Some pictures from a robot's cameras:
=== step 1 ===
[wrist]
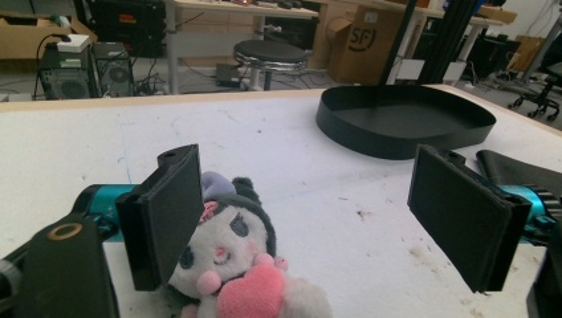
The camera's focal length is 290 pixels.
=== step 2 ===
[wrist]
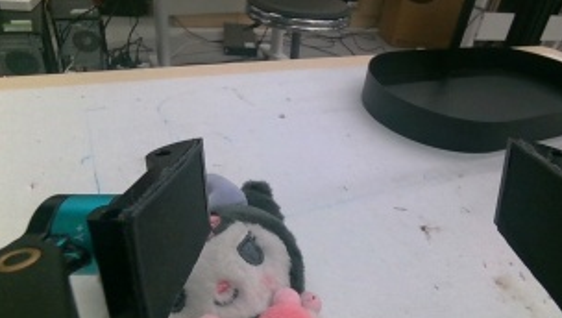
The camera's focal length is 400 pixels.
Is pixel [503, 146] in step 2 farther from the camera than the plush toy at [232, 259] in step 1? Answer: Yep.
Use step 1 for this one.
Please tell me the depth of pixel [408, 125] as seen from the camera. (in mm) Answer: Approximately 435 mm.
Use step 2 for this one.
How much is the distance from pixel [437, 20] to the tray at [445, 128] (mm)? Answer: Approximately 2504 mm.
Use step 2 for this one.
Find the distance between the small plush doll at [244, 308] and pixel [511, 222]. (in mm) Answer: Approximately 84 mm.
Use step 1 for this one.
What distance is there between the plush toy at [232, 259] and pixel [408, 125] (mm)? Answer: Approximately 385 mm.
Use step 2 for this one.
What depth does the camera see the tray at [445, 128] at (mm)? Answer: Approximately 308 mm.
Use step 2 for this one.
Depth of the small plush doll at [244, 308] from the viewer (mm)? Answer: Approximately 131 mm.
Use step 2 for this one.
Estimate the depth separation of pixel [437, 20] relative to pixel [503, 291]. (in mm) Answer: Approximately 2289 mm.
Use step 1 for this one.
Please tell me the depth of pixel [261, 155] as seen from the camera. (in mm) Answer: Approximately 299 mm.
